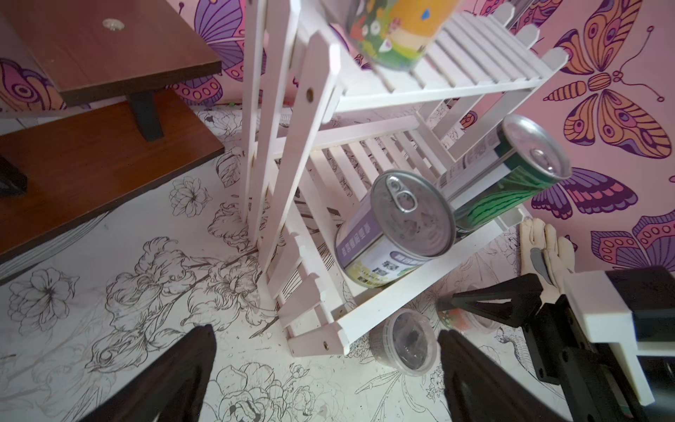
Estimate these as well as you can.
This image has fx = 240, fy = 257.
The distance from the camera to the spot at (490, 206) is 24.5 centimeters.
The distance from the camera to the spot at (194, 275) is 30.8 centimeters.
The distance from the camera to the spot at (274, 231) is 23.6 centimeters.
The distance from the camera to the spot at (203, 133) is 39.4 centimeters.
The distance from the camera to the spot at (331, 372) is 30.5 centimeters.
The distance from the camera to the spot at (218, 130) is 42.7 centimeters.
